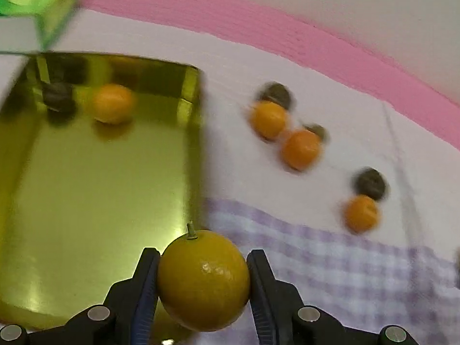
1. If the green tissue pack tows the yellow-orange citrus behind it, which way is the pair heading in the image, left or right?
left
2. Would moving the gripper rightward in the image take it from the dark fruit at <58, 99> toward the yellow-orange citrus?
yes
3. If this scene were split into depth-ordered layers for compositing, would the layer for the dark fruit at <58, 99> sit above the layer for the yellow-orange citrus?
no
